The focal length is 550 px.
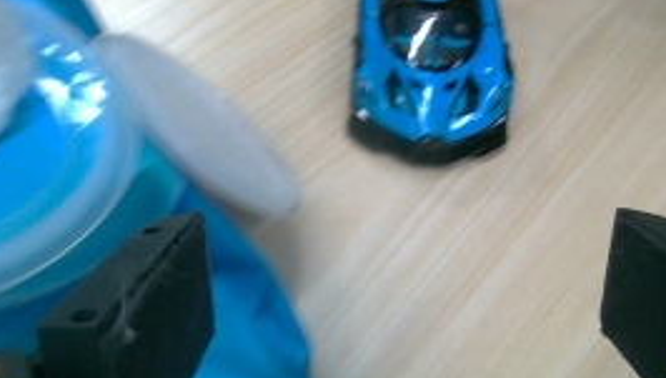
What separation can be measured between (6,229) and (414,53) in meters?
0.16

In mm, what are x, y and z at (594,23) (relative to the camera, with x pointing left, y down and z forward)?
(-133, -84, 272)

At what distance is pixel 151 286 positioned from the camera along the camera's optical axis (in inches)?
2.91

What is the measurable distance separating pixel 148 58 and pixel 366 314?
4.53 inches

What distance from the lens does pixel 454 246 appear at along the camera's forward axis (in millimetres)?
202

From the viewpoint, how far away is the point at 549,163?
223mm

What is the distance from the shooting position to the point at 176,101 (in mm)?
179

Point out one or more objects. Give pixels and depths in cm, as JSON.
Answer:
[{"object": "pack", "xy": [239, 346], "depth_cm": 13.7}, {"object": "car", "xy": [434, 33], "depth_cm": 22.8}]

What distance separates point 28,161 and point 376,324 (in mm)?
116

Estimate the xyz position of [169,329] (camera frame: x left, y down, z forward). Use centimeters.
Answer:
(2.3, 2.0, 7.8)

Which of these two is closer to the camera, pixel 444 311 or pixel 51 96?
pixel 51 96

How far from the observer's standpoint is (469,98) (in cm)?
21.6

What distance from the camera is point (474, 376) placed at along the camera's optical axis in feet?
0.58

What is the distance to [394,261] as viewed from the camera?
0.20 meters

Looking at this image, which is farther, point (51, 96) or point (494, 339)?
point (494, 339)

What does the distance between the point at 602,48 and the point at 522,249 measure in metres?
0.12

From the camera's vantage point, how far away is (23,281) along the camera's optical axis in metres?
0.11

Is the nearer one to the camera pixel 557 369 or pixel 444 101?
pixel 557 369
